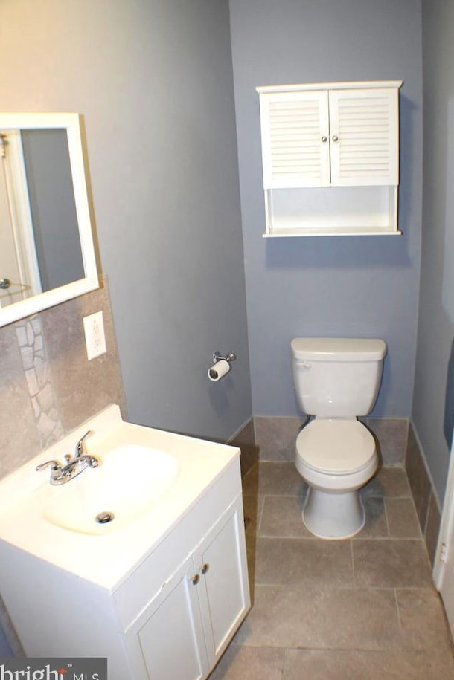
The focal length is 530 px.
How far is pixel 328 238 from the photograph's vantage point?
2.64m

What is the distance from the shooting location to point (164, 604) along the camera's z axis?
1444mm

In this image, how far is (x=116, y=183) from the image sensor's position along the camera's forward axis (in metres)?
1.80

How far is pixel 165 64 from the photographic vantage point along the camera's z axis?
1995mm

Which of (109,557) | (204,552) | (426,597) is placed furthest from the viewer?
(426,597)

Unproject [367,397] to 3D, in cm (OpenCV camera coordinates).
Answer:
(71, 29, 264)

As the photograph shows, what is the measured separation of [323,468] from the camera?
233 centimetres

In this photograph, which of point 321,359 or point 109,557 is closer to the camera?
point 109,557

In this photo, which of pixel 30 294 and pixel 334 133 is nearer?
pixel 30 294

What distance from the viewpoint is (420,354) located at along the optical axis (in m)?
2.64

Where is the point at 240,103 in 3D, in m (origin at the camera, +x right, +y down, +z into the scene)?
(0.06, -1.14, 2.53)

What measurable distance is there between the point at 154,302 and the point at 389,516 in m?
1.60

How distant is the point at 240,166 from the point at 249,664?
2180mm

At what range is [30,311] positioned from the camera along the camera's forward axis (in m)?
1.36

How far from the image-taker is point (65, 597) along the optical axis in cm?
135

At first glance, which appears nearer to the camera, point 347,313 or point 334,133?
point 334,133

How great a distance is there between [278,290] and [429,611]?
5.27 ft

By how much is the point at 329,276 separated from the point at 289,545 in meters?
1.34

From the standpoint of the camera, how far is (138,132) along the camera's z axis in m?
1.88

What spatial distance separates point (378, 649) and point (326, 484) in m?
0.65

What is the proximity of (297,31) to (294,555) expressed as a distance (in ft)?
7.86

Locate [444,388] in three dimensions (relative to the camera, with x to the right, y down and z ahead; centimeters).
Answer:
(88, 20, 213)

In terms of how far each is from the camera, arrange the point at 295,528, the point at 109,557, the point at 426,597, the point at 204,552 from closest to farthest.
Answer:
the point at 109,557
the point at 204,552
the point at 426,597
the point at 295,528
